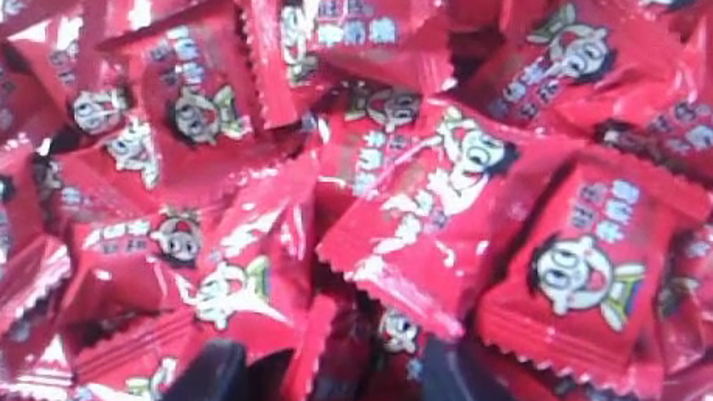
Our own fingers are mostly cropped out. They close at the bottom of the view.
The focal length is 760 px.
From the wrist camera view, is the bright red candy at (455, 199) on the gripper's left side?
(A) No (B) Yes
(A)
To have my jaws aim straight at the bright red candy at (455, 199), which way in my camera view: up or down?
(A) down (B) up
(B)
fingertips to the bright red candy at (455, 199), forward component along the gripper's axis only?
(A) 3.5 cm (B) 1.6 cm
(B)
